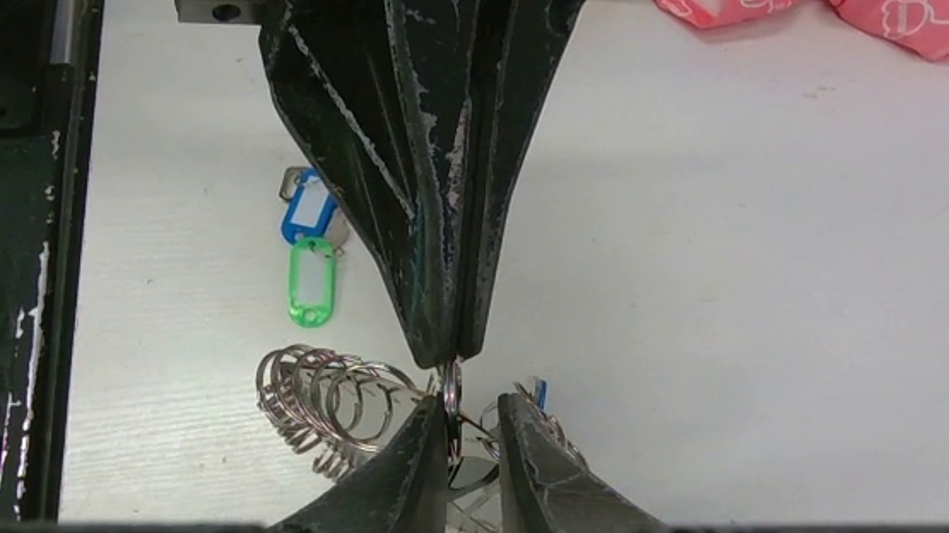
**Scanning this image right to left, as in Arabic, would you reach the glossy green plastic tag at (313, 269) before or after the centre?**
After.

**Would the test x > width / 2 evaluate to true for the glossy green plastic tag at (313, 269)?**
No.

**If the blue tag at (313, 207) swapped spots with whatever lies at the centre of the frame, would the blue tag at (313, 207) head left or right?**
Right.

